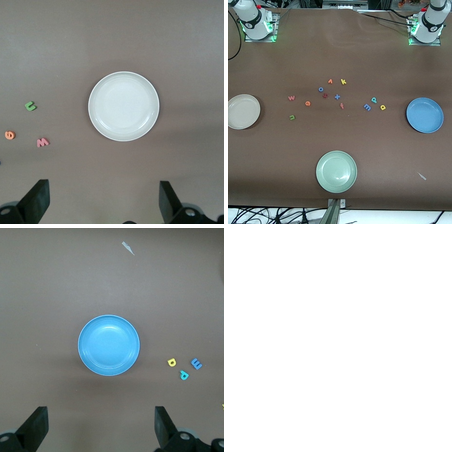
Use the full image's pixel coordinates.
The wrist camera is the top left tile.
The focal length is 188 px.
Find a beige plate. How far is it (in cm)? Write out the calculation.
Location: (124, 106)
Edge pixels: (88, 106), (159, 106)
Apparent size = 159 - 88 = 71 px
Physical size ~ 19.9 cm
Depth = focal length * physical size / apparent size = 188 * 19.9 / 71 = 52.7 cm
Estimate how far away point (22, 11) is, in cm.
48.8
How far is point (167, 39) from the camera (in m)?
0.505
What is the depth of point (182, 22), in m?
0.496
